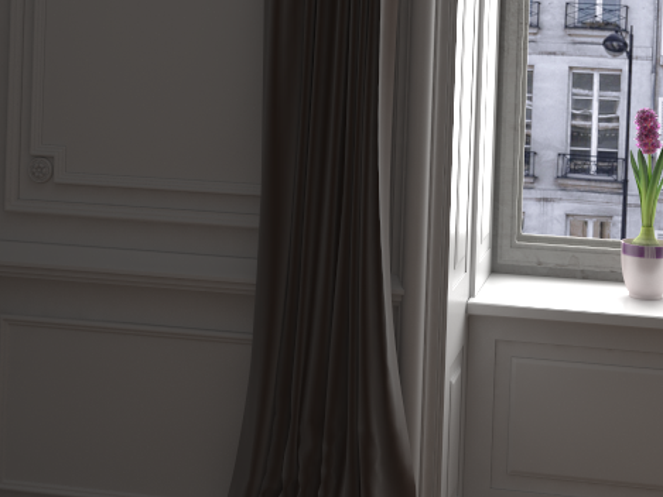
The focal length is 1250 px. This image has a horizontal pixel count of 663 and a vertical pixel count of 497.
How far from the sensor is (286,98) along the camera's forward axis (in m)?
2.66

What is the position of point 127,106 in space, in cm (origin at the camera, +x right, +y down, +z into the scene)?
(-47, -32, 287)

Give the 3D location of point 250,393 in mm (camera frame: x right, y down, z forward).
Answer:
(-171, 306, 2796)

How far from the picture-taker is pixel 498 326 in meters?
3.10

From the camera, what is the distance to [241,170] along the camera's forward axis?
2827 mm

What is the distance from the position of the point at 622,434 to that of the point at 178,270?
44.5 inches

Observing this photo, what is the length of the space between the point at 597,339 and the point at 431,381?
1.64ft

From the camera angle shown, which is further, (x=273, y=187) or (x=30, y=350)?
(x=30, y=350)

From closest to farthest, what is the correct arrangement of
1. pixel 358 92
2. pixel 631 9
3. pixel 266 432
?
pixel 358 92
pixel 266 432
pixel 631 9

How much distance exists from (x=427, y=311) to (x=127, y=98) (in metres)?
0.83

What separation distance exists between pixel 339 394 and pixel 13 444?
2.76ft

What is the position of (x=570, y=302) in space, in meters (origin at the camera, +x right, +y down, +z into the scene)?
(0.58, 0.13, 3.07)

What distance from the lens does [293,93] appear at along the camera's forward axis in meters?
2.66

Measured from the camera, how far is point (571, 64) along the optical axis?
602cm

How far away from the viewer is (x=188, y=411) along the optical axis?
9.65ft

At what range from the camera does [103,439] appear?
3.01 metres

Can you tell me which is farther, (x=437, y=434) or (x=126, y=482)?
(x=126, y=482)

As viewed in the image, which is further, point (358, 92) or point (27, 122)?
point (27, 122)

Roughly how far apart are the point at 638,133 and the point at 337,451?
1.08 metres

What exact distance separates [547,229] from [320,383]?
11.9 ft

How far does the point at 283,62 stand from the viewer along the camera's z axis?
104 inches

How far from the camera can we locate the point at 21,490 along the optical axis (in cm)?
306

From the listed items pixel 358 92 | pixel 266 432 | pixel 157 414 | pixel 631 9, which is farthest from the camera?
pixel 631 9
